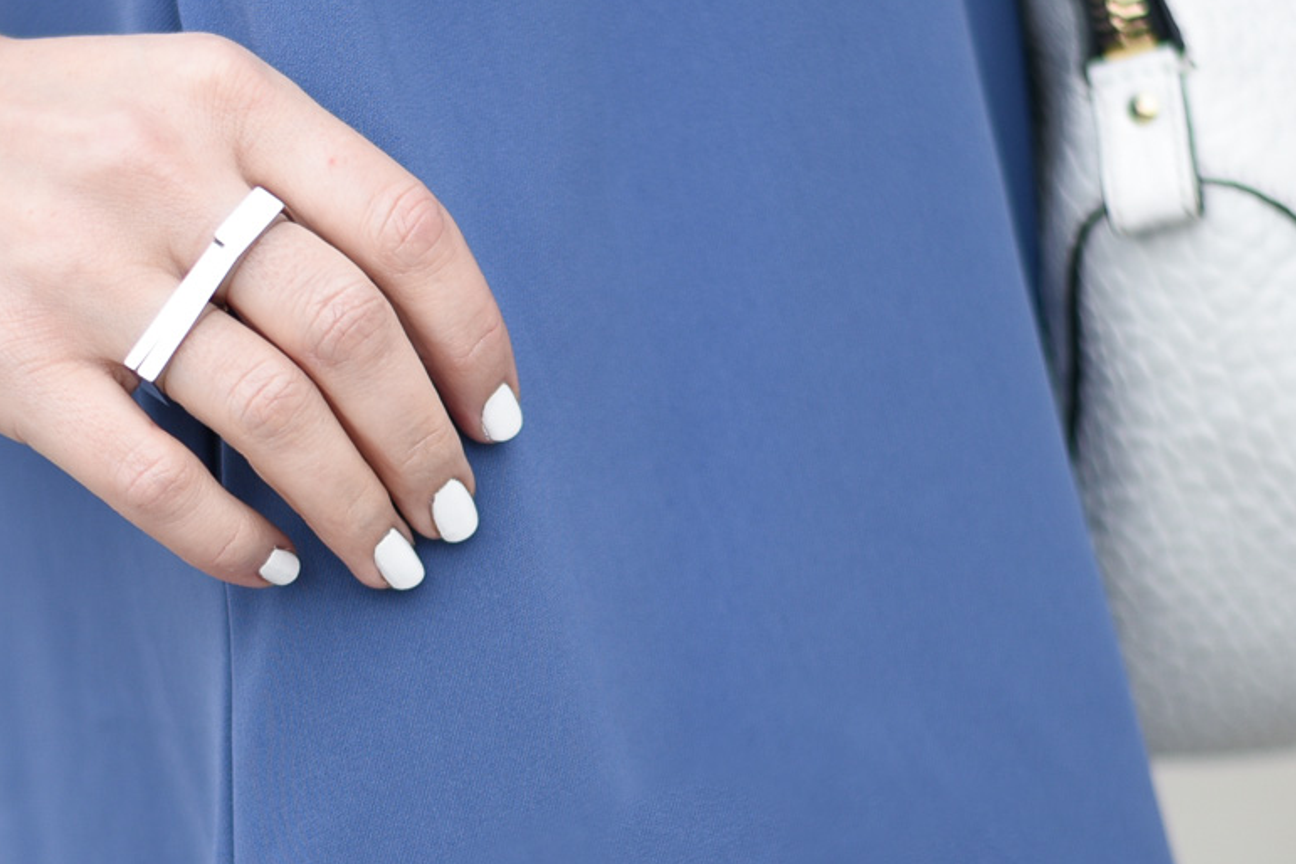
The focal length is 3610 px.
What's the depth of the silver two finger ring near column 202, row 283 in this frame? I need it in inches.
26.6 in

The silver two finger ring near column 202, row 283, length end to end? I need it in inches.
1.7 in

